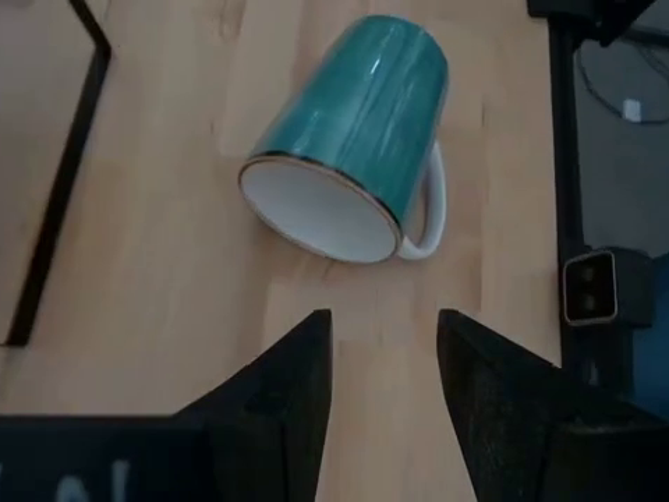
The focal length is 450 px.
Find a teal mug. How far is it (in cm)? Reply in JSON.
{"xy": [344, 154], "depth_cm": 20.9}
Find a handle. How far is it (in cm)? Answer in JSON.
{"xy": [413, 251], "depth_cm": 28.9}
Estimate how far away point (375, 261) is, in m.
0.273
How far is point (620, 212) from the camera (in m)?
1.326
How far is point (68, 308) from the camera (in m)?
0.262
